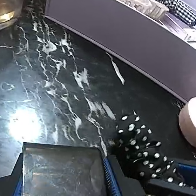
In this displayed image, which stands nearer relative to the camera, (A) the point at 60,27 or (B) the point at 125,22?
(B) the point at 125,22

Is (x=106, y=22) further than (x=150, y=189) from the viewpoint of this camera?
Yes

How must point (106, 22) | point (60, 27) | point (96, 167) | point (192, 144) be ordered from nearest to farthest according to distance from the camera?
point (96, 167), point (192, 144), point (106, 22), point (60, 27)

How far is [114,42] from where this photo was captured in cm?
21.9

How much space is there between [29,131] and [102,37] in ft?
0.420

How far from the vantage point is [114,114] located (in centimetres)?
18.0

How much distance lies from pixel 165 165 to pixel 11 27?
19.5cm

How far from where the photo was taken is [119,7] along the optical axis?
192 mm

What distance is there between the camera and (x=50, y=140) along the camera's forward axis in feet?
0.481

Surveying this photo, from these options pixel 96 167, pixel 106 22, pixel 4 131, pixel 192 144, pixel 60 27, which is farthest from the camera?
pixel 60 27

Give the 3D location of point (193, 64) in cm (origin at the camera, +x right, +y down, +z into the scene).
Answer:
(9.3, -3.2, 19.2)

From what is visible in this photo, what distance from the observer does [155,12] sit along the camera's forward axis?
297 millimetres

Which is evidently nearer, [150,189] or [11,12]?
[150,189]

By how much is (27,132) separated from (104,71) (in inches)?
3.89

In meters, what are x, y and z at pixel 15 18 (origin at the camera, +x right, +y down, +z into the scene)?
(-0.085, -0.085, 0.204)

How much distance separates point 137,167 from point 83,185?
0.050 m

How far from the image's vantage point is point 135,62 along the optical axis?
0.729ft

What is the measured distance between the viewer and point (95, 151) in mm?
116

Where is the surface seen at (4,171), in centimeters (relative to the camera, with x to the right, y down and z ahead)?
(-5.8, 4.7, 12.2)

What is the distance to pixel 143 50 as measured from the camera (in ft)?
0.688

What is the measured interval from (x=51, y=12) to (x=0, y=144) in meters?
0.162

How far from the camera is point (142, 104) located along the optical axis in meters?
0.199
